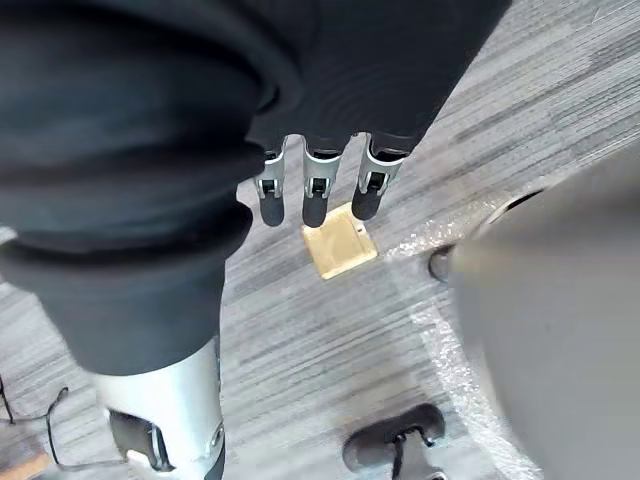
Which has the lower depth value, the surface at [125, 187] or the small brass floor plate at [338, 246]?
the surface at [125, 187]

Which has the lower depth value, the surface at [88, 426] or the surface at [583, 246]?
the surface at [583, 246]

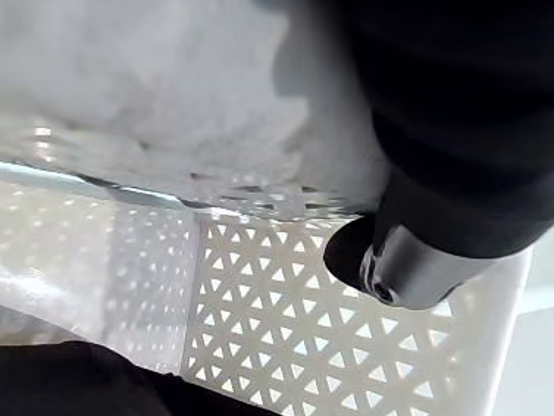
Which has the lower depth value, the surface at [425, 194] or the inner wall at [299, 356]?
the surface at [425, 194]

Which has the lower depth value, the surface at [232, 147] or the surface at [160, 224]?
the surface at [232, 147]

